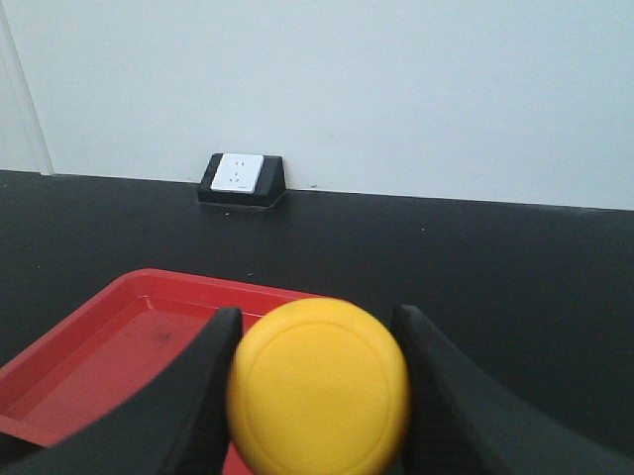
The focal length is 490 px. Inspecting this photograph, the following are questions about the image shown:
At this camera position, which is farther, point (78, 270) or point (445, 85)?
point (445, 85)

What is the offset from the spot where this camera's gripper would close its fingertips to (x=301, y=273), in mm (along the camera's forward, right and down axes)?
(566, -20, 41)

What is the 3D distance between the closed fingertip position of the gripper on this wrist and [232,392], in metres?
0.025

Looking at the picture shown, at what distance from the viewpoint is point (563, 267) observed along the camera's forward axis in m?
0.664

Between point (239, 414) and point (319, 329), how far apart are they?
2.3 cm

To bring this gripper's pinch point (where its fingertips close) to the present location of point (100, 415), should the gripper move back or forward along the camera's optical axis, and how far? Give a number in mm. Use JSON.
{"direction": "forward", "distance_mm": 355}

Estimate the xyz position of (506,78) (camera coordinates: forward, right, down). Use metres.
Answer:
(0.767, 0.295, -0.223)

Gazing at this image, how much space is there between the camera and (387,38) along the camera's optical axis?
0.789 metres

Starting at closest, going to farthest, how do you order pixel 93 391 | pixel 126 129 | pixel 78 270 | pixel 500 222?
pixel 93 391 < pixel 78 270 < pixel 500 222 < pixel 126 129

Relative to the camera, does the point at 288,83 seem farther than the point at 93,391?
Yes

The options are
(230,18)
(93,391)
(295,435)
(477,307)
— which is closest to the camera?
(295,435)

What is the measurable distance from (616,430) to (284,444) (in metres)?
0.453

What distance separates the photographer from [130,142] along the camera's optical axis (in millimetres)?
1034

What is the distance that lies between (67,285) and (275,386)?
27.30 inches

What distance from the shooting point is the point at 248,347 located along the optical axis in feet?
0.341

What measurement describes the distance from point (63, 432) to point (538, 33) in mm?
778

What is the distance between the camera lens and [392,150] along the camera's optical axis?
0.874 metres

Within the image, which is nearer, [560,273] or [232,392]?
[232,392]

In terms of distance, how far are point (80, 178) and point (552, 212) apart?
0.951 meters

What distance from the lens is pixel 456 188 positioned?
871 millimetres

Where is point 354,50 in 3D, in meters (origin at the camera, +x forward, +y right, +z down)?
(0.814, 0.063, -0.284)

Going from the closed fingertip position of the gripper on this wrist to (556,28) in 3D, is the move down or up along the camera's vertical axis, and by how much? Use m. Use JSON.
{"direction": "up", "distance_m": 0.312}

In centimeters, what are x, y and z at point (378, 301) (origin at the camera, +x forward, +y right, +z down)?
(61.9, 7.9, 9.9)

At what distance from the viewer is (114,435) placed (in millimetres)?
68

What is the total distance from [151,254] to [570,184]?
0.682 meters

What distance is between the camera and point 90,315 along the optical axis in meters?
0.584

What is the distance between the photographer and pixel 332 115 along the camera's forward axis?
34.52 inches
